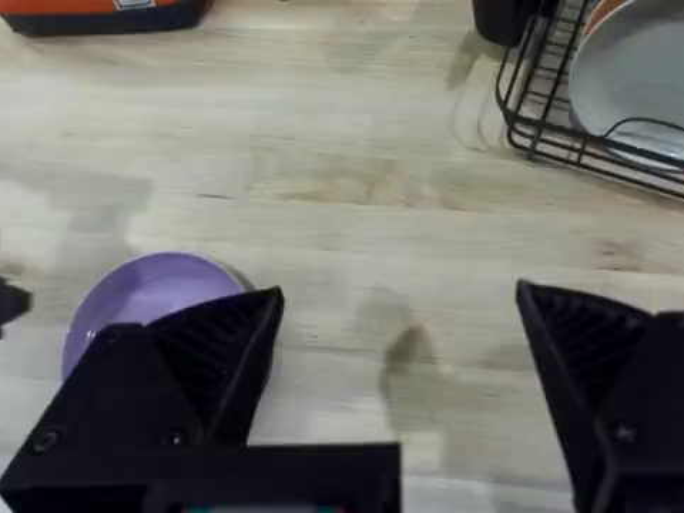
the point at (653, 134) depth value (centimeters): 40.9
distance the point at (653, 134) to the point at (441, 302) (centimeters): 22.6
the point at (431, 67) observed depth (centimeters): 49.9
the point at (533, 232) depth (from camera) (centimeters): 44.4
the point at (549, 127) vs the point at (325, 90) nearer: point at (549, 127)
